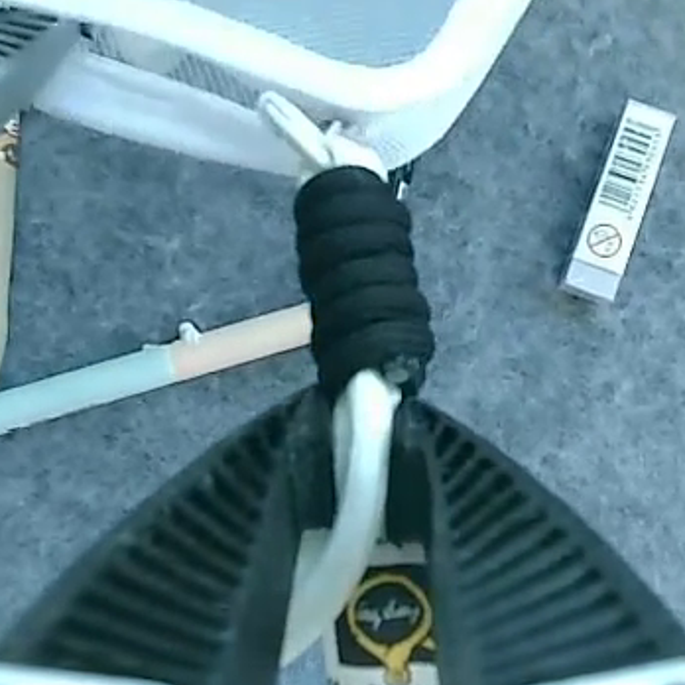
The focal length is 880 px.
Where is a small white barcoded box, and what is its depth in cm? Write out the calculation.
Position in the image: (617, 205)
Edges: (586, 295), (653, 106)
Span in pixels = sqrt((653 - 586)^2 + (295 - 106)^2) = 201 px
Real span: about 6.1 cm
Depth = focal length * real span / span in pixels = 880 * 6.1 / 201 = 26.7 cm
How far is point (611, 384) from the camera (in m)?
0.27
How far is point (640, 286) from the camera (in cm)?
27.6
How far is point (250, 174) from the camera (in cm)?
28.0
